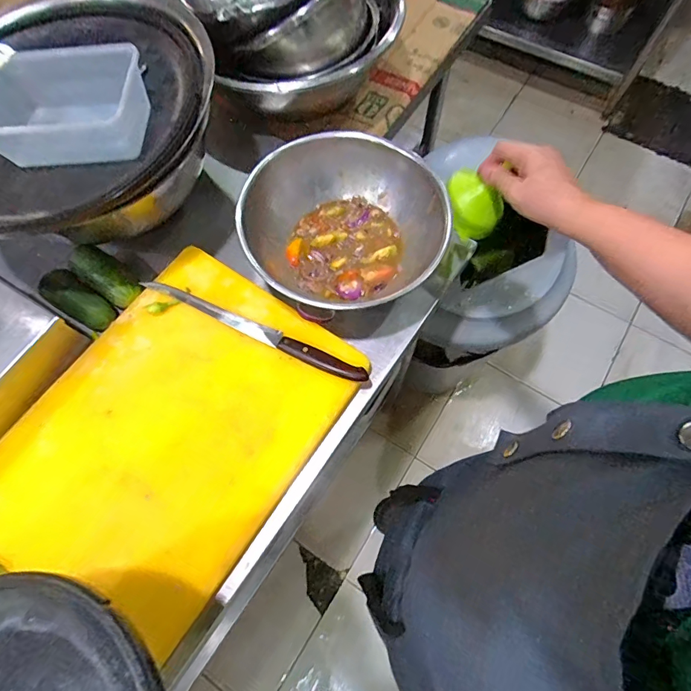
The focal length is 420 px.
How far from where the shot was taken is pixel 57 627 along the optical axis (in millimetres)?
303

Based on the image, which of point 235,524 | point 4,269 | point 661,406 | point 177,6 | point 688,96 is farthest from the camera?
point 688,96

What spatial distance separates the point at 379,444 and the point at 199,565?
1006mm

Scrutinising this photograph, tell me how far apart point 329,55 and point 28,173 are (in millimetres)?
489

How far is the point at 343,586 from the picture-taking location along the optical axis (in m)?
1.295

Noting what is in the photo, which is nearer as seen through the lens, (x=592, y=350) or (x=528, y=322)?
(x=528, y=322)

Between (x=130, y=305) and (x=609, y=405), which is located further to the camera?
(x=130, y=305)

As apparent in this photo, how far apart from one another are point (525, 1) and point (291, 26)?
6.679 ft

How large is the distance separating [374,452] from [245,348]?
974 millimetres

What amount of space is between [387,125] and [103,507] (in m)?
0.746

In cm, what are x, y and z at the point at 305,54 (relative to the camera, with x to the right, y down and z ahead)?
(-6.5, -47.2, 68.7)

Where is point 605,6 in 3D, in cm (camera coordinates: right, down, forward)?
(123.4, -160.6, 200.9)

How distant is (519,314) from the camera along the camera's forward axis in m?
0.848

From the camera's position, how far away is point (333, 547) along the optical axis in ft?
4.407

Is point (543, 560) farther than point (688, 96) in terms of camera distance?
No

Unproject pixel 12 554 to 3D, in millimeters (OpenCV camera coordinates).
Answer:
(-355, 223, 452)

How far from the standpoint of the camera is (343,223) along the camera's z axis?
2.009 feet

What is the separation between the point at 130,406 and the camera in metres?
0.523

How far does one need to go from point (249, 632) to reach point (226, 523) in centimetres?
104.3

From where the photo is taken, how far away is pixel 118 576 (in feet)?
1.467

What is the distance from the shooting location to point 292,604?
133.3cm

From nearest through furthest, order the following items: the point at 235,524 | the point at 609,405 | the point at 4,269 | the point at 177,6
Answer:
the point at 609,405
the point at 235,524
the point at 177,6
the point at 4,269

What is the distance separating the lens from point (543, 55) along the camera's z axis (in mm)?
2013
